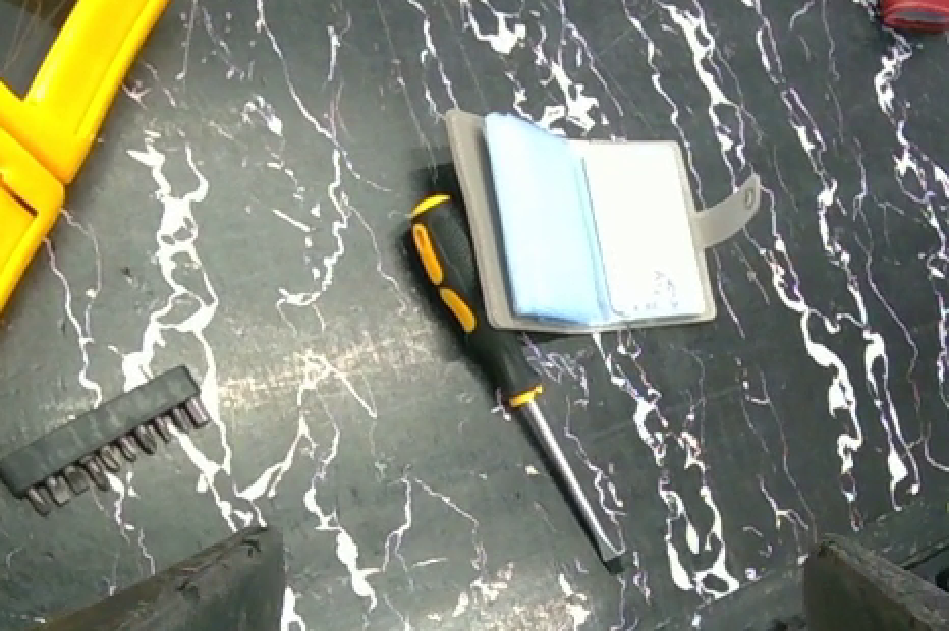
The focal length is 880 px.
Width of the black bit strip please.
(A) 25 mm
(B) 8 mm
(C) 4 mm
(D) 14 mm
A
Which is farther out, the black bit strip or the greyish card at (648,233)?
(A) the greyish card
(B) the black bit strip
A
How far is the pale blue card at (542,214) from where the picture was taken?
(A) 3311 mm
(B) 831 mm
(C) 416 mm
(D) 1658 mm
C
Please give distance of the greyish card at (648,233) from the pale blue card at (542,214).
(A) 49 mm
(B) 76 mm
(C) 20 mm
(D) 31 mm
B
